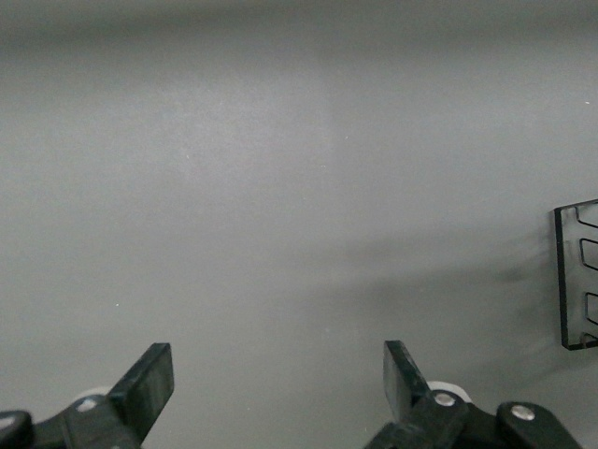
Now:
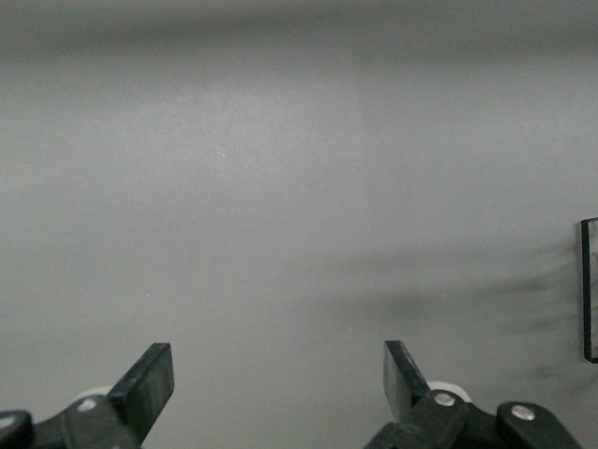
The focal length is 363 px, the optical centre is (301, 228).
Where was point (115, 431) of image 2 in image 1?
on the gripper
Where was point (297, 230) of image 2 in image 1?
[269, 231]
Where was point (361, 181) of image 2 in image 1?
[331, 177]
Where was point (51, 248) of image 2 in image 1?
[11, 261]
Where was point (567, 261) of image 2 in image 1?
[542, 249]
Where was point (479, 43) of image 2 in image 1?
[446, 31]
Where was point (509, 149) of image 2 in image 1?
[480, 138]
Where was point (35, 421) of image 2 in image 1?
on the gripper
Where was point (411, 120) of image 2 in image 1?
[380, 112]
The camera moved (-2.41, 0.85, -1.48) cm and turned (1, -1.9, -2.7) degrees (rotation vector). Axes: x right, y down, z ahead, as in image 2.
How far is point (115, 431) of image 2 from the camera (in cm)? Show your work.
Same point in image 1: it moves with the camera, so can't triangulate
Depth ≈ 8.8 cm
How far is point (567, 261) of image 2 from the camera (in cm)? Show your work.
Same point in image 1: (542, 249)
Lens distortion: small
With the camera's turn undone = (542, 249) rotated by (-1, 1.9, 2.7) degrees = (559, 268)
Parallax in x = 559 - 567 = -8 px, too small to triangulate
Depth ≈ 54.9 cm
